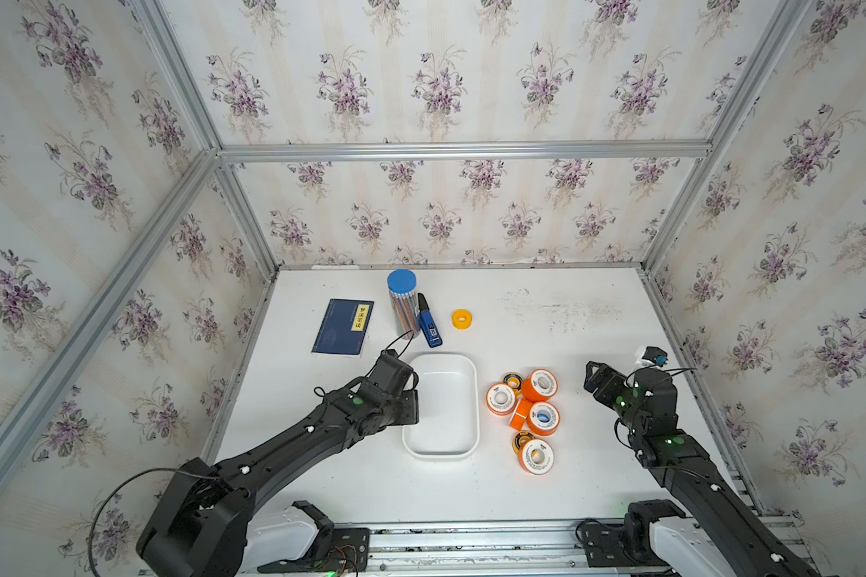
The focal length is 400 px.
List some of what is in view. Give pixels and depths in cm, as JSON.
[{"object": "yellow tape roll", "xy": [461, 319], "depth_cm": 110.0}, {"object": "blue-lidded pencil tube", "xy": [403, 283], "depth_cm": 93.6}, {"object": "blue stapler", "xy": [431, 332], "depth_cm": 103.0}, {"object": "dark blue book", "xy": [346, 322], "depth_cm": 108.7}]
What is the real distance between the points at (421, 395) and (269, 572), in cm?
43.9
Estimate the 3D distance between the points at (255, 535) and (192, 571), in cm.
10.2
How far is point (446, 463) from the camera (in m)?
0.854
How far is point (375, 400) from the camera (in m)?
0.652
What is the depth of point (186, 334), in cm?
89.1
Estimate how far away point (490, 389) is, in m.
0.931
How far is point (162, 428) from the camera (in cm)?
80.0
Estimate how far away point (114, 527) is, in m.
0.684
